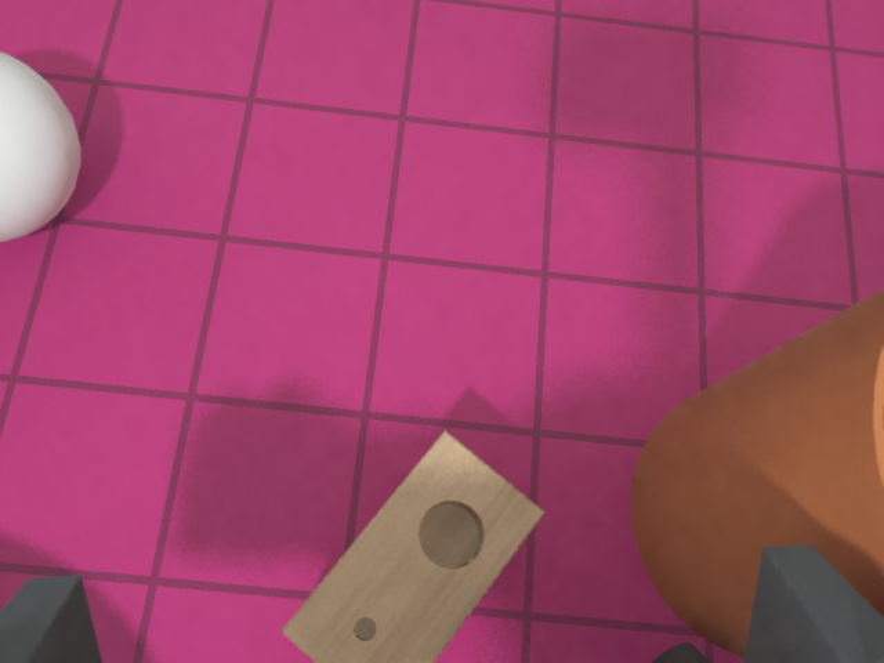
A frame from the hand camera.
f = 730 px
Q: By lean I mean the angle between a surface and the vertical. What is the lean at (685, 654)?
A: 0 deg
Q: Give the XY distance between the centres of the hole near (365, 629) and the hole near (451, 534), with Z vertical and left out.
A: 2.9 cm
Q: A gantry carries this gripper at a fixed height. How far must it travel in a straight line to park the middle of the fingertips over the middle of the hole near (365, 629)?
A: 1.3 cm
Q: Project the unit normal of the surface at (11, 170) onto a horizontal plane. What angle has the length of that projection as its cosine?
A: 27 deg
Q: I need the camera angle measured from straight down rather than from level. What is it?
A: 18 deg
